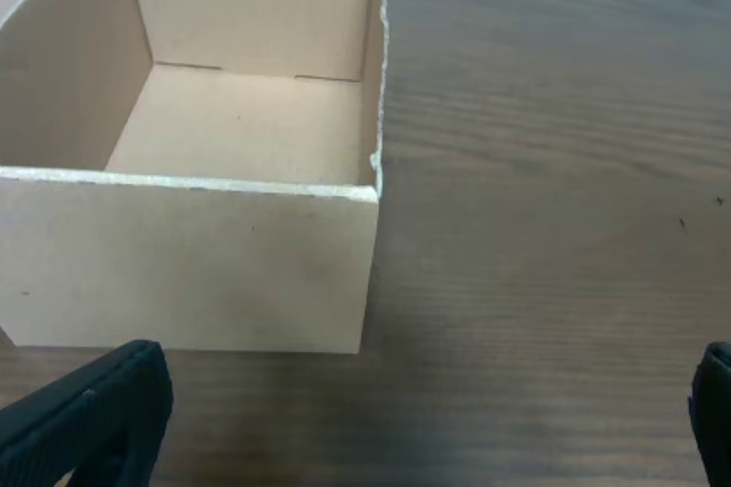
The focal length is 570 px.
Only counting the approach direction, the cardboard located at (x=120, y=139) is forward of the fingertip plane by 21 centimeters.
For alignment with the cardboard located at (x=120, y=139), the direction of travel is left.
